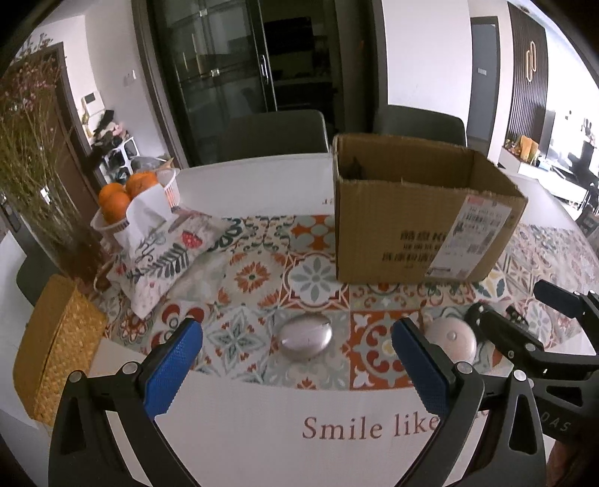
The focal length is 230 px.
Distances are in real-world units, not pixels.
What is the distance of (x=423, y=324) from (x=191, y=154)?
6.270 feet

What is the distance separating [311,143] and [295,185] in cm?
23.0

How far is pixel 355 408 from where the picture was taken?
19.5 centimetres

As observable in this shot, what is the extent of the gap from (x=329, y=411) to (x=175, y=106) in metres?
1.913

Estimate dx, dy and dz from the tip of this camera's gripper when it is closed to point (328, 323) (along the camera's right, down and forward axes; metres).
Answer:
(0.035, 0.041, 0.115)

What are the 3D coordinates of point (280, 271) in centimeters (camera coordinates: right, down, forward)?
(-2.4, 2.4, 33.2)

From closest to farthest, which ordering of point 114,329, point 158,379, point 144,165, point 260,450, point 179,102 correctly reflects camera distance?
1. point 158,379
2. point 260,450
3. point 114,329
4. point 179,102
5. point 144,165

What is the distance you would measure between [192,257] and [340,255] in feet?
0.765

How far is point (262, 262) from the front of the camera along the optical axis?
0.353 m

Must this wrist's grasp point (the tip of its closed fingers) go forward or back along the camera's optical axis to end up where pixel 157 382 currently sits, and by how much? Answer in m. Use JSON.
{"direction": "back", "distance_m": 0.067}

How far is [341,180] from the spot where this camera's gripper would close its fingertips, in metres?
0.127

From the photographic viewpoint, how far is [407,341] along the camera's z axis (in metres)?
0.091

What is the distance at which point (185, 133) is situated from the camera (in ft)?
4.768

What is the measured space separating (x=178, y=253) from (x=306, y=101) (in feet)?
9.375

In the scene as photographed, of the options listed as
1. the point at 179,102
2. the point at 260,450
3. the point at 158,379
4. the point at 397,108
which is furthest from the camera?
the point at 179,102

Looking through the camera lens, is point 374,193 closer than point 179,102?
Yes

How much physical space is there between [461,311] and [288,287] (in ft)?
0.807

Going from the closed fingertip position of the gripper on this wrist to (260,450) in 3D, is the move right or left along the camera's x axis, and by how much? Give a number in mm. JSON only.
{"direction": "left", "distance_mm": 38}

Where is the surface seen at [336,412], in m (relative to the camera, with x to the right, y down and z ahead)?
(0.041, 0.163, 0.195)

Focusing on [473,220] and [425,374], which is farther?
[473,220]

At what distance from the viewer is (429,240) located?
0.217 meters

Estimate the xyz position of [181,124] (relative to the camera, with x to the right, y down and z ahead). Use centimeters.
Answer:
(-88.1, -99.6, 139.1)

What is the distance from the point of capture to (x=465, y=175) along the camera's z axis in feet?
0.930

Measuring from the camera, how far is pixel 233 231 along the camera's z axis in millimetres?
414

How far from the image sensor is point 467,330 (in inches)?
7.84

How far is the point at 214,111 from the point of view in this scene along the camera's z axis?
1345 mm

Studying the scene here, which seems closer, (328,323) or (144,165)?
(328,323)
